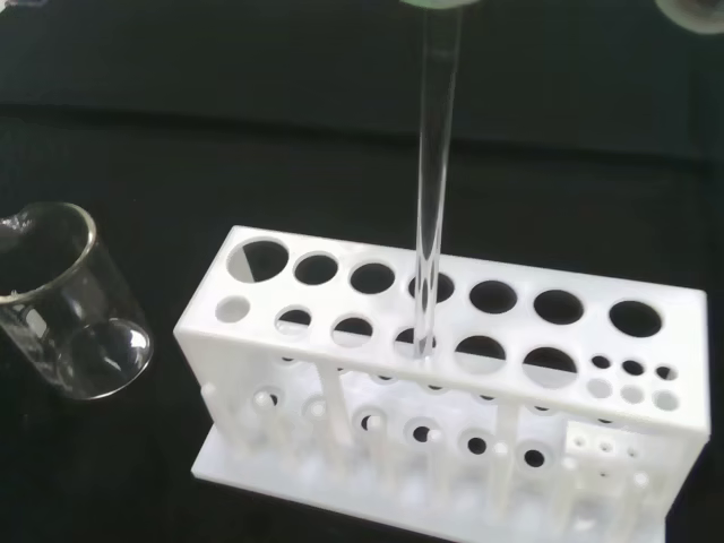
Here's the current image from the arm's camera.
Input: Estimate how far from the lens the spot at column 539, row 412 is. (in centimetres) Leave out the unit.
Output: 36.5
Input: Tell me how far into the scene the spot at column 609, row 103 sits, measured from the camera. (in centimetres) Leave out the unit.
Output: 54.2
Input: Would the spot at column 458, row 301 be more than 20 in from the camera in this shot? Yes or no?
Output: No
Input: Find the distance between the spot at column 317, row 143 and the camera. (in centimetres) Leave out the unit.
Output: 54.5
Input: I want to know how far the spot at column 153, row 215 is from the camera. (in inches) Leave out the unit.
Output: 20.0
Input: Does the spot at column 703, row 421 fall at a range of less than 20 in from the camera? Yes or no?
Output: Yes
